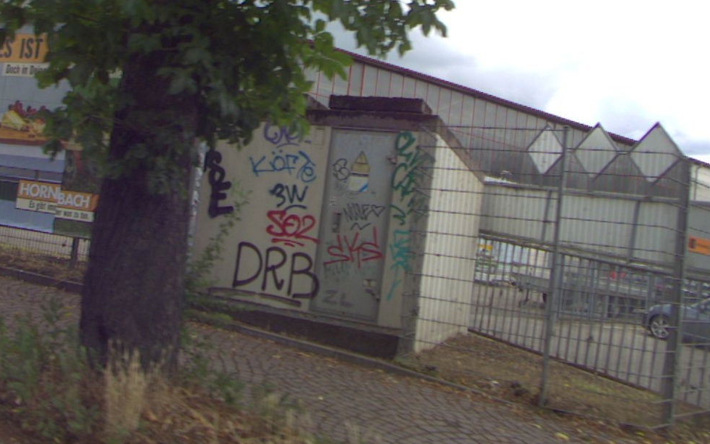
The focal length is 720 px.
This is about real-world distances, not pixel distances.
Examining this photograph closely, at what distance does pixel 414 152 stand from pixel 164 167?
4.58 m

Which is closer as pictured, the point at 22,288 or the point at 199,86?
the point at 199,86

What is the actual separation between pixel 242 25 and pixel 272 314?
4.10 metres

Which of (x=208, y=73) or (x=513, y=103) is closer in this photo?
(x=208, y=73)

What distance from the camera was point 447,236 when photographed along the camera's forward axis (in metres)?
9.07

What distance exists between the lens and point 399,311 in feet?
25.9

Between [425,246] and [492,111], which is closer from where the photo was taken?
[425,246]

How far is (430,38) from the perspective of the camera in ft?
14.5

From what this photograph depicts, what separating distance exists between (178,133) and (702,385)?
220 inches

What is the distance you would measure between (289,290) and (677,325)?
3.84 m

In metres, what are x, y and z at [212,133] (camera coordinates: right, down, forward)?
(-0.88, -0.52, 4.31)

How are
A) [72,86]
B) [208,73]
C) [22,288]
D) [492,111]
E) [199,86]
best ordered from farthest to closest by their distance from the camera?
[492,111] > [22,288] > [199,86] > [208,73] > [72,86]

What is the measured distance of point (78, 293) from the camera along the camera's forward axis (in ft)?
26.2

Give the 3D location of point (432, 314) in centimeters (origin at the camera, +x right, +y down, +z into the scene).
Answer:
(87, 103, 860)

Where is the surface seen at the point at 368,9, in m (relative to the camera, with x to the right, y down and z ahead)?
(0.07, -1.13, 3.97)

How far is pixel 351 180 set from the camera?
8.17 m

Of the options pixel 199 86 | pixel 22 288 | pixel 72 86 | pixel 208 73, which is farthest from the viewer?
pixel 22 288

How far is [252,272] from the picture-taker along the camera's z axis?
8.43 meters

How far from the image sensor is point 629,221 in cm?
984

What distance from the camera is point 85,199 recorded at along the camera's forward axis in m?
8.17

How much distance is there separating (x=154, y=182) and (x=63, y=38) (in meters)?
0.83

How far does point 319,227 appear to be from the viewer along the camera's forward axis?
823 cm

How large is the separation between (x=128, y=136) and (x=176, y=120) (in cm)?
30
